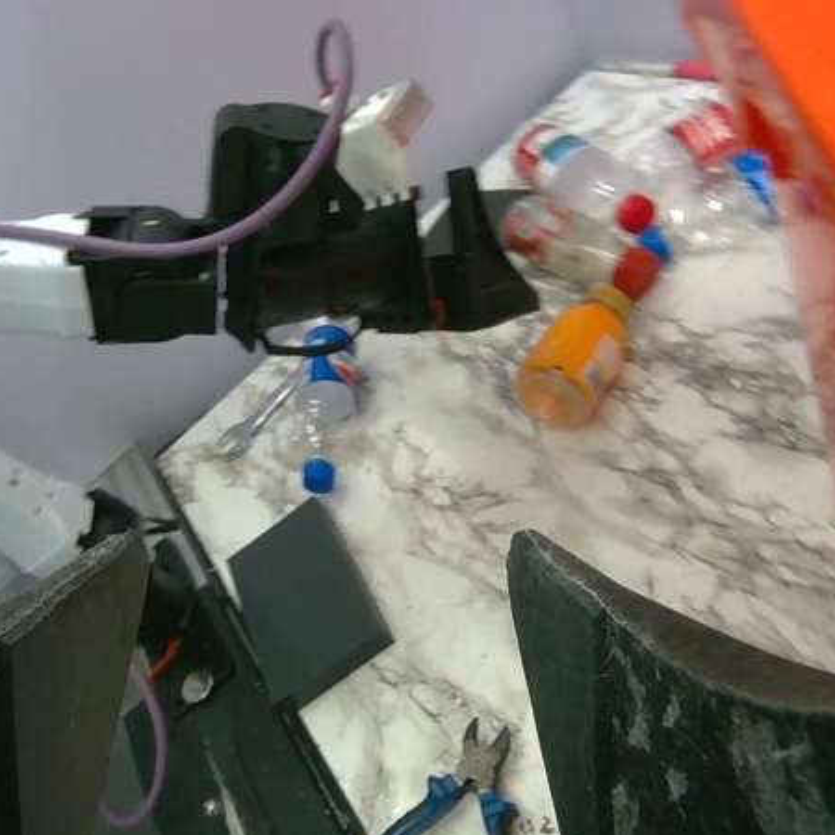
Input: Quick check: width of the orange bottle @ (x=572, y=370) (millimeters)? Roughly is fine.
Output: 63 mm
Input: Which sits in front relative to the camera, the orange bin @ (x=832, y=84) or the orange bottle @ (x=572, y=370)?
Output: The orange bin
